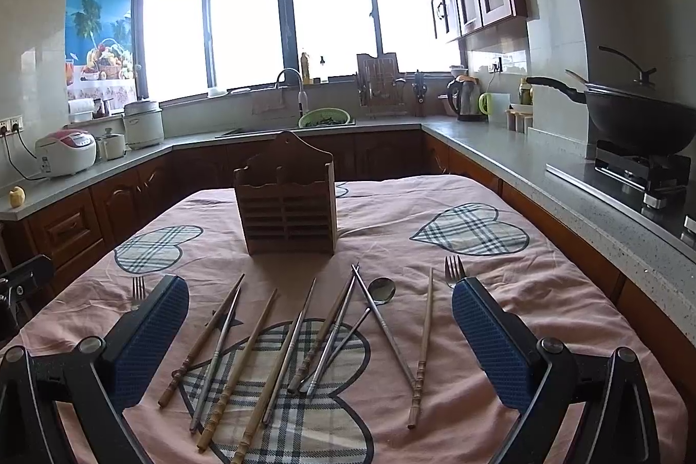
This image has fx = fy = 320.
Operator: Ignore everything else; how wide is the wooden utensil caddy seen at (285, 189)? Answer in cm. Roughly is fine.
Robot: Looks like 15 cm.
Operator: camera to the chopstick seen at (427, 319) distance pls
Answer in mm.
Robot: Looks like 303 mm.
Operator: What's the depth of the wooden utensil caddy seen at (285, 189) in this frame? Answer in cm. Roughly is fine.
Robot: It's 47 cm away.
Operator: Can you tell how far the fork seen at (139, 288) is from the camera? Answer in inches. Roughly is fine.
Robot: Roughly 16 in from the viewpoint.
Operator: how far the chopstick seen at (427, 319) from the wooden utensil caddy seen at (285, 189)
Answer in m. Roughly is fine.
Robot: Looks like 0.27 m.
